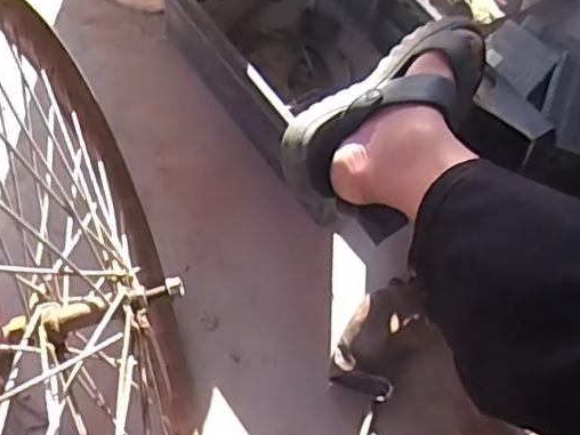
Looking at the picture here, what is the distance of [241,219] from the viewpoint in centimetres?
89.3

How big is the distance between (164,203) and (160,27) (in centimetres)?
29.5

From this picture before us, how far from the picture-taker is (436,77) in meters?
0.709

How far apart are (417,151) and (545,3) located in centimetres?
66.1

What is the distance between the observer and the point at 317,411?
2.556ft

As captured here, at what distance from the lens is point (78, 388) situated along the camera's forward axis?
56.4 cm

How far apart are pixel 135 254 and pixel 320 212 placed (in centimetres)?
24.3

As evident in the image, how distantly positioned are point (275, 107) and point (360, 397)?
1.117ft

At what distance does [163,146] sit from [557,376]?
61.6 centimetres

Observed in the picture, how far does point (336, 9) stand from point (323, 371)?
21.37 inches

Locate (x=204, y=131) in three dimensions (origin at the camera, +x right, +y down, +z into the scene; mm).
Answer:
(-119, -118, 961)

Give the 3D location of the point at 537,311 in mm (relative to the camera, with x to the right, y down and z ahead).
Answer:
(171, 66, 491)

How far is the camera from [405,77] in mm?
717

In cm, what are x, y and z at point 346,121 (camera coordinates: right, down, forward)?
(5.5, -9.4, 68.9)

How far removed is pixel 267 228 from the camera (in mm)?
887

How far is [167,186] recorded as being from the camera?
908 mm

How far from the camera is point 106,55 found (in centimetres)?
100.3

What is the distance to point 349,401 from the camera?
0.783 m
